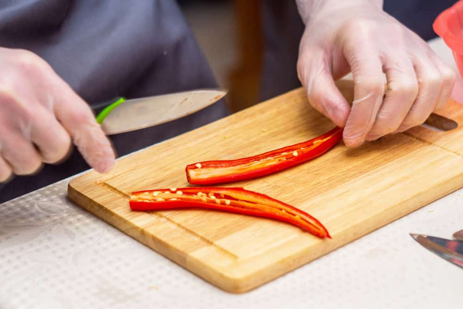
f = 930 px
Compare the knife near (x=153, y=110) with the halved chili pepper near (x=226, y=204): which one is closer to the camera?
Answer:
the halved chili pepper
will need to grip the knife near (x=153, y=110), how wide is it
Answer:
20 mm
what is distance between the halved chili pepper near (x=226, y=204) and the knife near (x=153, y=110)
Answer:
122 mm
